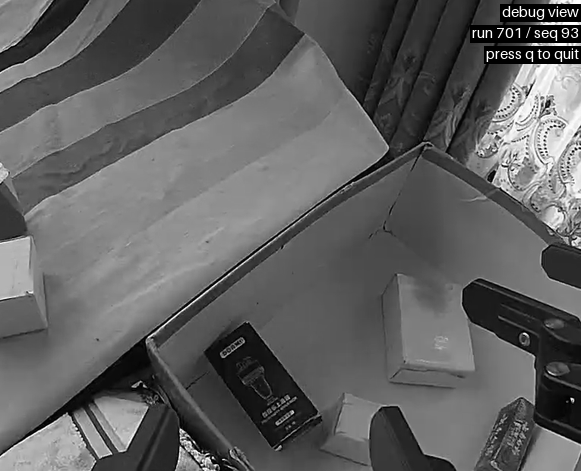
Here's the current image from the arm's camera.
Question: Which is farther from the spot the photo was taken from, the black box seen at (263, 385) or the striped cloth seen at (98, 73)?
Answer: striped cloth

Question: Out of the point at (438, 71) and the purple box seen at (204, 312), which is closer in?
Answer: purple box seen at (204, 312)

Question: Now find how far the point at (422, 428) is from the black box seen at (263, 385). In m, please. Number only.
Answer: 0.138

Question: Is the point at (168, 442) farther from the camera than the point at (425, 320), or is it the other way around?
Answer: point at (425, 320)

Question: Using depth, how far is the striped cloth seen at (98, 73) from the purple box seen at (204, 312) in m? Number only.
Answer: 0.275

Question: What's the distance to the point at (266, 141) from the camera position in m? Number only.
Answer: 0.365

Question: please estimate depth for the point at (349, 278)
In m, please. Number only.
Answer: 0.419

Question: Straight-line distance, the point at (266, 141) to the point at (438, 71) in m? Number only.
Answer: 0.709

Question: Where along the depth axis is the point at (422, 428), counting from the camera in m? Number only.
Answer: 0.337

